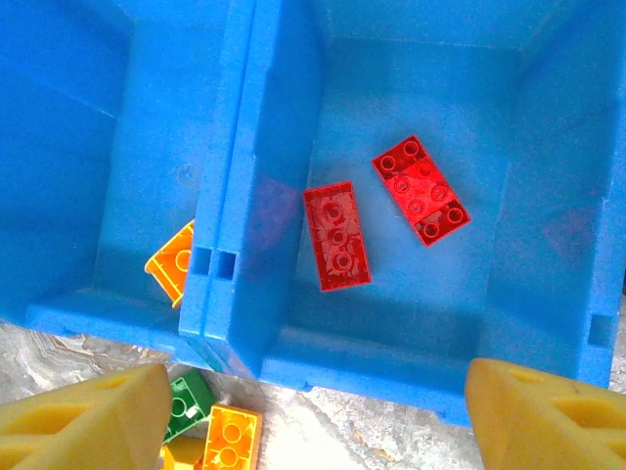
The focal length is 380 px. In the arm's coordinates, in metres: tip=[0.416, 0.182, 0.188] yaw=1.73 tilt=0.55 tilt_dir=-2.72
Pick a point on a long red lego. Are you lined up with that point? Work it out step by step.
Long red lego: pixel (337, 240)
Where the gripper would land: (355, 308)
Gap right in the picture ≈ -0.009 m
Gap up in the picture ≈ 0.045 m
Picture right, in the arm's axes = (cos(yaw), sin(yaw)) = (cos(1.73), sin(1.73)) = (-0.159, 0.987)
Picture up, in the arm's axes = (-sin(yaw), cos(yaw)) = (-0.987, -0.159)
Move = gap right · picture right + gap up · picture up = -0.009 · (-0.159, 0.987) + 0.045 · (-0.987, -0.159) = (-0.043, -0.016) m
Target = tip + move = (0.416, 0.182) + (-0.043, -0.016) = (0.373, 0.166) m
Distance to move = √((-0.043)² + (-0.016)²) = 0.046 m
Lined up (within 0.02 m)? 0.046 ≥ 0.02, so no
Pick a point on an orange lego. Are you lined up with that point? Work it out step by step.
Orange lego: pixel (233, 436)
Where the gripper would land: (355, 308)
Gap right in the picture ≈ -0.082 m
Gap up in the picture ≈ -0.081 m
Picture right, in the arm's axes = (cos(yaw), sin(yaw)) = (cos(1.73), sin(1.73)) = (-0.159, 0.987)
Picture up, in the arm's axes = (-sin(yaw), cos(yaw)) = (-0.987, -0.159)
Move = gap right · picture right + gap up · picture up = -0.082 · (-0.159, 0.987) + (-0.081) · (-0.987, -0.159) = (0.093, -0.068) m
Target = tip + move = (0.416, 0.182) + (0.093, -0.068) = (0.509, 0.114) m
Distance to move = √(0.093² + (-0.068)²) = 0.115 m
Lined up (within 0.02 m)? 0.115 ≥ 0.02, so no
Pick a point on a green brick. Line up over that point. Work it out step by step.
Green brick: pixel (192, 397)
Where the gripper would land: (355, 308)
Gap right in the picture ≈ -0.110 m
Gap up in the picture ≈ -0.057 m
Picture right, in the arm's axes = (cos(yaw), sin(yaw)) = (cos(1.73), sin(1.73)) = (-0.159, 0.987)
Picture up, in the arm's axes = (-sin(yaw), cos(yaw)) = (-0.987, -0.159)
Move = gap right · picture right + gap up · picture up = -0.110 · (-0.159, 0.987) + (-0.057) · (-0.987, -0.159) = (0.074, -0.100) m
Target = tip + move = (0.416, 0.182) + (0.074, -0.100) = (0.490, 0.082) m
Distance to move = √(0.074² + (-0.100)²) = 0.124 m
Lined up already (within 0.02 m)? 0.124 ≥ 0.02, so no
